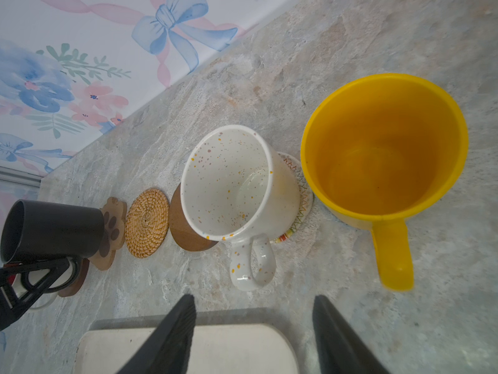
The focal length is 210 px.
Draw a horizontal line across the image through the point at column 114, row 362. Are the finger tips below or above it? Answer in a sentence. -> In the image, the finger tips are above the point at column 114, row 362.
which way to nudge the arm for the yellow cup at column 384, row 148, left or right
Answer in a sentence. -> Compared with the jaws, the yellow cup at column 384, row 148 is off to the right.
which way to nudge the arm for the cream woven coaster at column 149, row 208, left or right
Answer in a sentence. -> Compared with the jaws, the cream woven coaster at column 149, row 208 is off to the left.
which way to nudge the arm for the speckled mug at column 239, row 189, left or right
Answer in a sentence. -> Compared with the jaws, the speckled mug at column 239, row 189 is off to the left.
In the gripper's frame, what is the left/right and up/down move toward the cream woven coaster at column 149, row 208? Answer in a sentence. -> In gripper coordinates, pointing the fingers straight at the cream woven coaster at column 149, row 208 calls for a shift of 16.9 cm to the left and 10.1 cm down.
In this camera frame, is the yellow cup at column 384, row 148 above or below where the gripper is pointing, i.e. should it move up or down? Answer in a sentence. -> As shown by the wrist cam, the gripper reaches the yellow cup at column 384, row 148 in aim by moving up.
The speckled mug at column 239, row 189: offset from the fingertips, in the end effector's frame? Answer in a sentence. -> The hand-frame displacement from the fingertips to the speckled mug at column 239, row 189 is 1.4 cm to the left, 3.2 cm down and 17.0 cm forward.
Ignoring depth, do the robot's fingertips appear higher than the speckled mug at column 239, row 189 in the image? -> No.
